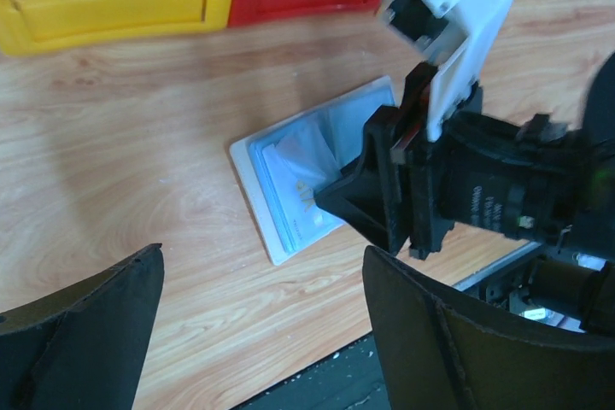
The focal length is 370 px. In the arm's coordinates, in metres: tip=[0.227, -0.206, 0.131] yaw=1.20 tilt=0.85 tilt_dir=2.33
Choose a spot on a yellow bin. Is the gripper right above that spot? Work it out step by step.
Yellow bin: at (36, 26)
Going straight down, the gripper lands at: (185, 209)
Offset right in the image ≈ -0.080 m
Offset up in the image ≈ 0.098 m
Image right, in the arm's axes = (cos(yaw), sin(yaw)) = (cos(1.20), sin(1.20)) = (0.362, 0.932)
Image up, in the arm's axes = (-sin(yaw), cos(yaw)) = (-0.932, 0.362)
Move = offset right × image right + offset up × image up = -0.080 × (0.362, 0.932) + 0.098 × (-0.932, 0.362) = (-0.120, -0.039) m
New position = tip + move = (0.227, -0.206) + (-0.120, -0.039) = (0.107, -0.245) m
Distance to move = √((-0.120)² + (-0.039)²) = 0.126 m
Lined up (within 0.02 m)? 0.126 ≥ 0.02, so no
